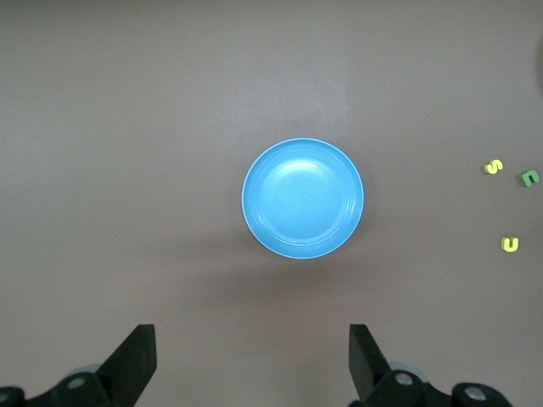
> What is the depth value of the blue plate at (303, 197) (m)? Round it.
0.55 metres
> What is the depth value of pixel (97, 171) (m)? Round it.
0.55 metres
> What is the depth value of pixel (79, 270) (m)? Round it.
0.58 metres
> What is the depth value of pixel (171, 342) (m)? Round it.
0.59 metres
